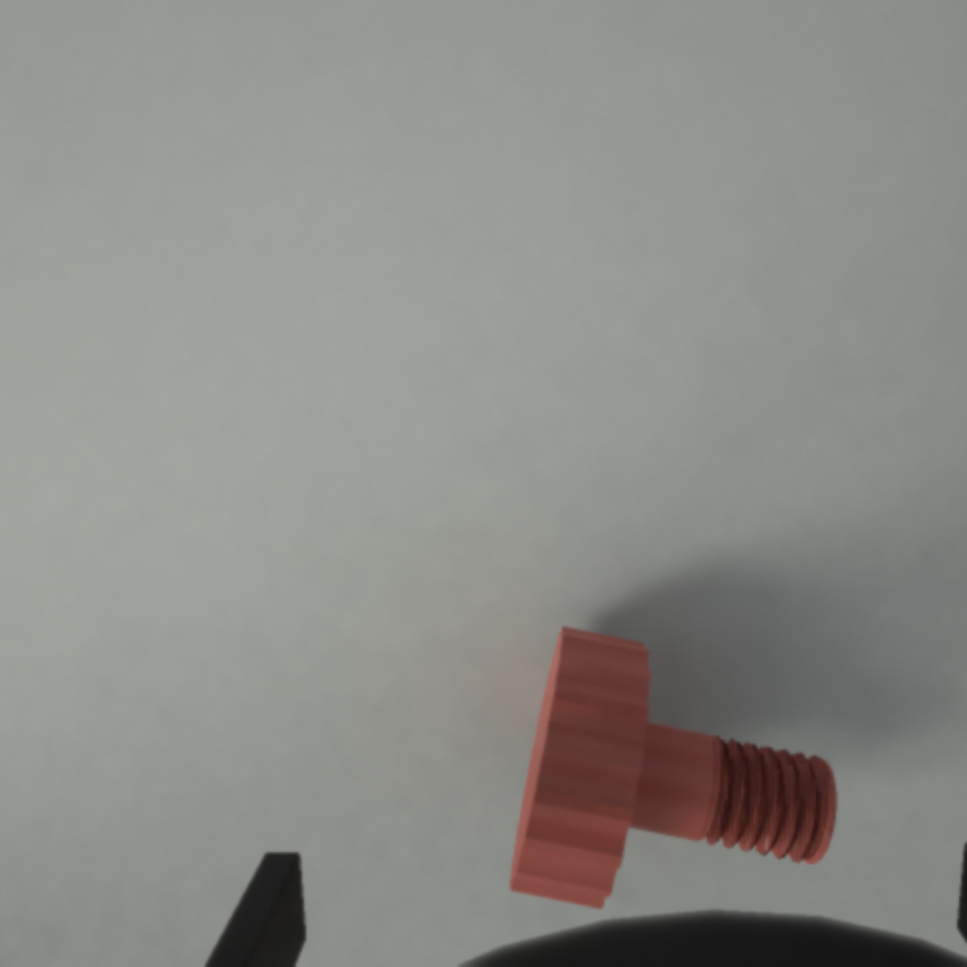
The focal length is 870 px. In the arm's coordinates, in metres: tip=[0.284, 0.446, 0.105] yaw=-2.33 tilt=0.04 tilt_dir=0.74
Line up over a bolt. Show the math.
Bolt: pixel (669, 788)
Going straight down, the gripper lands at: (627, 816)
Offset right in the picture ~ 0.008 m
Offset up in the picture ~ -0.003 m
Picture right, in the arm's axes = (cos(yaw), sin(yaw)) = (cos(-2.33), sin(-2.33)) = (-0.688, -0.725)
Picture up, in the arm's axes = (-sin(yaw), cos(yaw)) = (0.725, -0.688)
Move = offset right * picture right + offset up * picture up = 0.008 * (-0.688, -0.725) + (-0.003) * (0.725, -0.688) = (-0.008, -0.004) m
Target = tip + move = (0.284, 0.446) + (-0.008, -0.004) = (0.276, 0.442) m
Distance to move = sqrt((-0.008)**2 + (-0.004)**2) = 0.009 m
Lined up before the move (within 0.02 m)? 0.009 < 0.02, so yes
